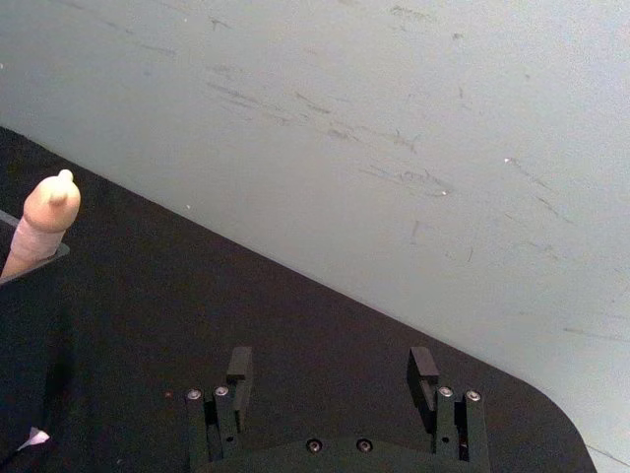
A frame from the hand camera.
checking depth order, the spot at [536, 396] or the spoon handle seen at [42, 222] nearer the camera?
The nearer to the camera, of the spot at [536, 396] and the spoon handle seen at [42, 222], is the spoon handle seen at [42, 222].

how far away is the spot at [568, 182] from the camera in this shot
Looking through the camera, the spot at [568, 182] is about 34.7 centimetres away.

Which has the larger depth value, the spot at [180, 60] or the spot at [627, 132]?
Of the spot at [180, 60] and the spot at [627, 132], the one with the larger depth is the spot at [180, 60].

